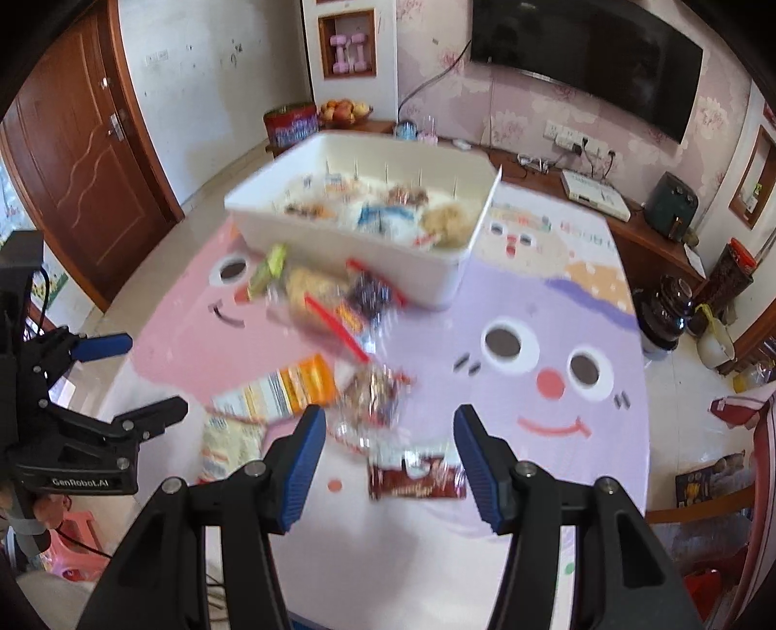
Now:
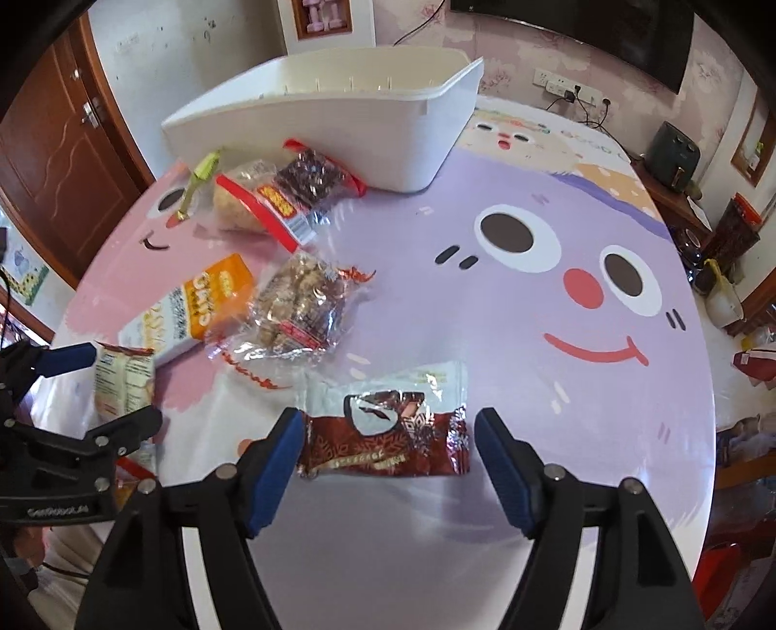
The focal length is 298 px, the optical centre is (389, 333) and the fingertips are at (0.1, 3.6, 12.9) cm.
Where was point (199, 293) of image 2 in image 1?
[295, 384]
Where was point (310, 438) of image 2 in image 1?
[380, 480]
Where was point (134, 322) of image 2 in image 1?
[233, 392]
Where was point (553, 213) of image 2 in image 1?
[539, 323]
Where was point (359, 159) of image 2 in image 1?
[404, 284]
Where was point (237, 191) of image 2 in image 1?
[320, 312]
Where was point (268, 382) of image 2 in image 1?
[357, 449]
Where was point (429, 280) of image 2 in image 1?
[449, 382]
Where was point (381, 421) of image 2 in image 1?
[420, 471]
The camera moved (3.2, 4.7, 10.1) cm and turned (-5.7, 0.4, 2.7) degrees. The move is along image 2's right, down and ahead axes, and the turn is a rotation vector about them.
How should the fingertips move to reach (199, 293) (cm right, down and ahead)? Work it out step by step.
Match in image 1: (295, 384)
Lens distortion: too large to triangulate
Estimated depth ≈ 15.4 cm
Right of the camera ≈ -11.6 cm
Down from the camera ≈ -2.4 cm
From the fingertips = (right, down, depth) - fingertips = (-11.6, -2.4, 15.4) - (0.1, 3.6, 12.9) = (-11.7, -6.0, 2.5) cm
Between the fingers? no
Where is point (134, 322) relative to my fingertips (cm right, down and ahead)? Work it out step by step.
Match in image 1: (233, 392)
Lens distortion: too large to triangulate
Estimated depth ≈ 14.9 cm
Right of the camera ≈ -17.6 cm
Down from the camera ≈ -0.8 cm
From the fingertips = (right, down, depth) - fingertips = (-17.6, -0.8, 14.9) - (0.1, 3.6, 12.9) = (-17.7, -4.4, 2.0) cm
Between the fingers? no
